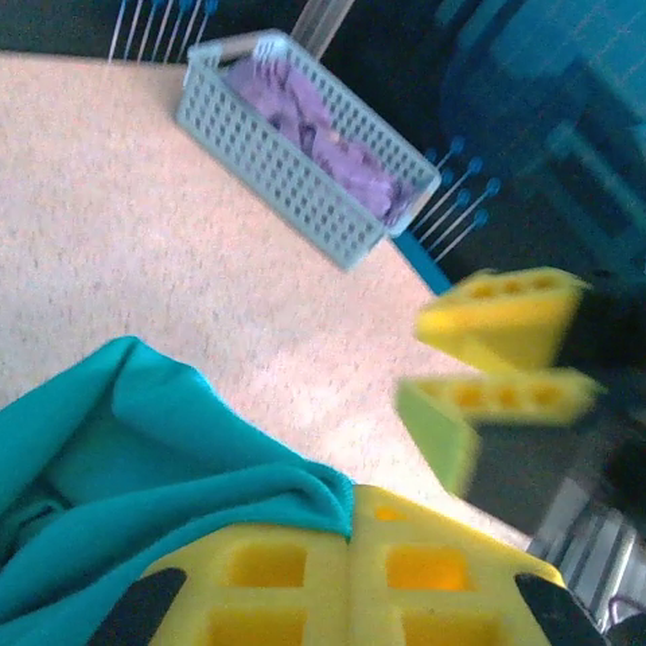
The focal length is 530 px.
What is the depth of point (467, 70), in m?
0.646
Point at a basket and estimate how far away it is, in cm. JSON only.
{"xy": [214, 115], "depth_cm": 56.7}
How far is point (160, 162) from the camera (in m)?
0.551
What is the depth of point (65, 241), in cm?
43.4
